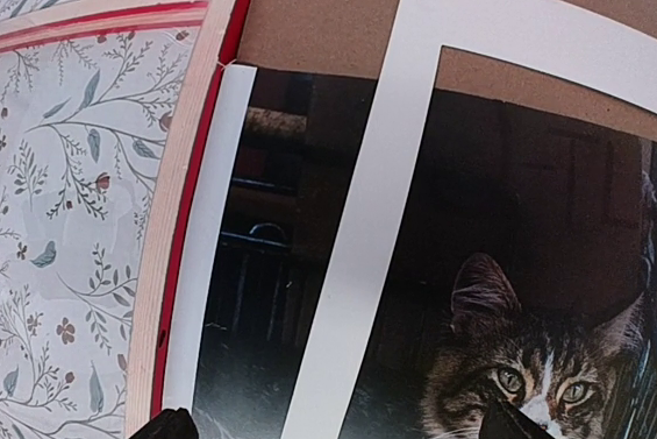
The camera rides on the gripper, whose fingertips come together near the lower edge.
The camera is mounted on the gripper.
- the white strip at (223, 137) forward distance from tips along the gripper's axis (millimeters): 121
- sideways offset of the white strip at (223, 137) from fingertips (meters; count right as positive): -0.05
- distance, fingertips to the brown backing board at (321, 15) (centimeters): 18
